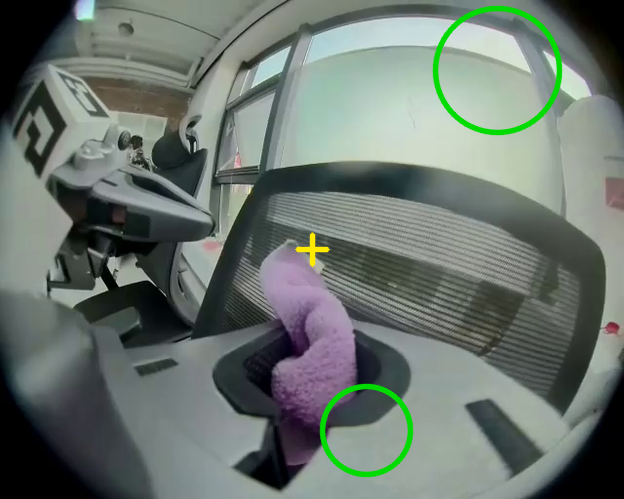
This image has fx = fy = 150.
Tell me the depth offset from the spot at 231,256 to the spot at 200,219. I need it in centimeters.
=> -11
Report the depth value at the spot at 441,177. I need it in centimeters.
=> 12
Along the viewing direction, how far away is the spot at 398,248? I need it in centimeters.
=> 14
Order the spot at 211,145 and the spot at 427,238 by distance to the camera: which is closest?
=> spot at 427,238
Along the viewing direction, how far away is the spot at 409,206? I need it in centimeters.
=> 14
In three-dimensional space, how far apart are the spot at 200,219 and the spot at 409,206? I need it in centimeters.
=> 21
